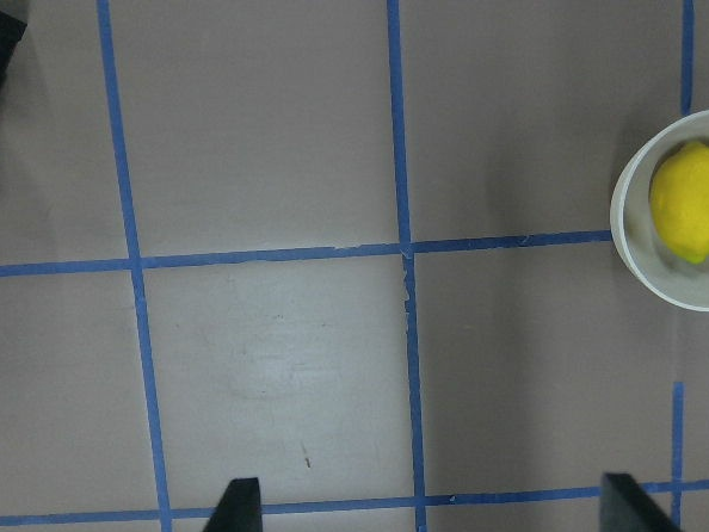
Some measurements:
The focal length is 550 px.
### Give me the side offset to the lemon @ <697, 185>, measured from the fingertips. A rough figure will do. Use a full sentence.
I need to move sideways to line up with the lemon @ <697, 185>, and the move is 22 cm to the right.

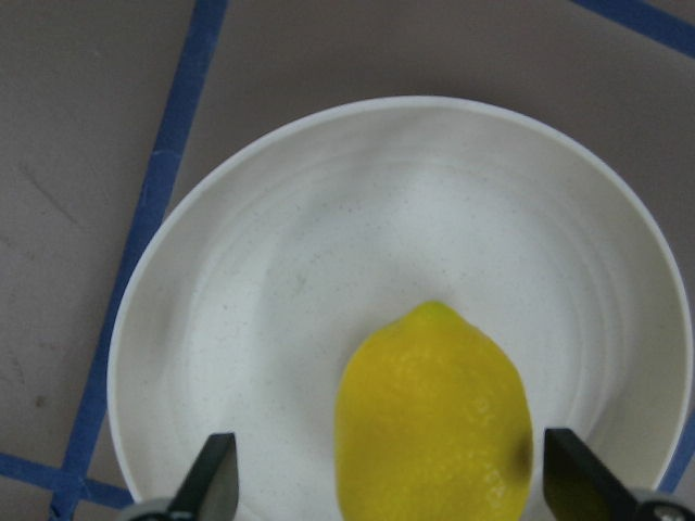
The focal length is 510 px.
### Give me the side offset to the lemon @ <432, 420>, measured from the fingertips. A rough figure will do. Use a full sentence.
I need to move sideways to line up with the lemon @ <432, 420>, and the move is 1 cm to the right.

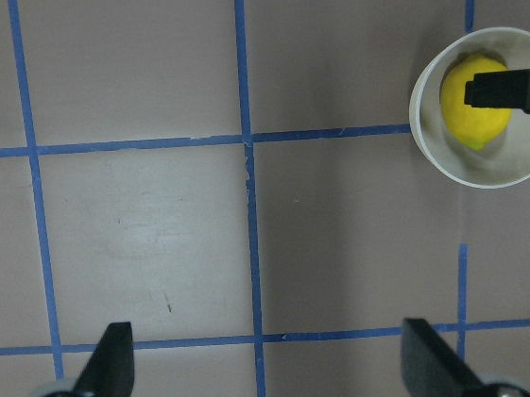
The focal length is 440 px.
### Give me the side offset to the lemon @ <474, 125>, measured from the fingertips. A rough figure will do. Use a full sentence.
I need to move sideways to line up with the lemon @ <474, 125>, and the move is 22 cm to the right.

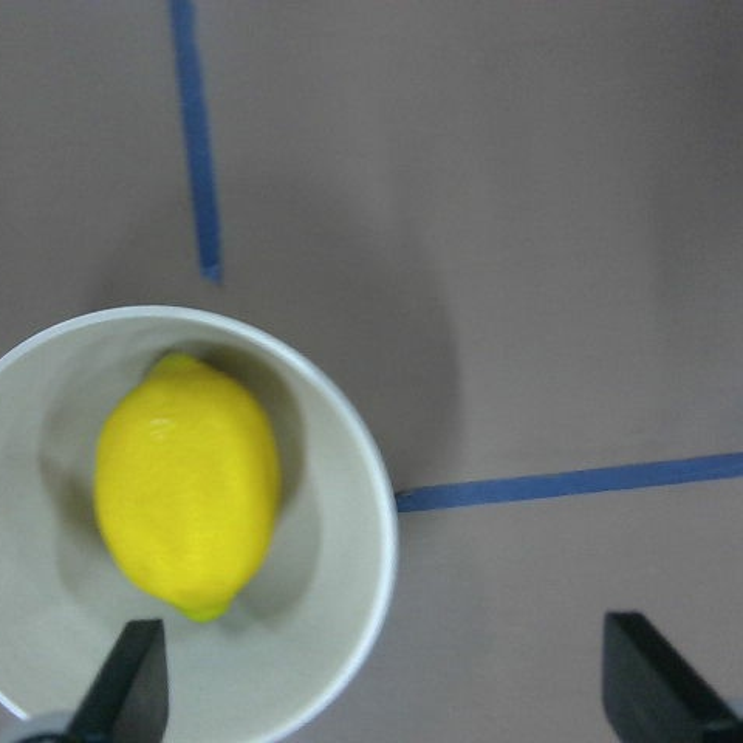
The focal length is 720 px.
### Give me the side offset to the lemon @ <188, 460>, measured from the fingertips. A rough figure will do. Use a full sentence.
I need to move sideways to line up with the lemon @ <188, 460>, and the move is 6 cm to the left.

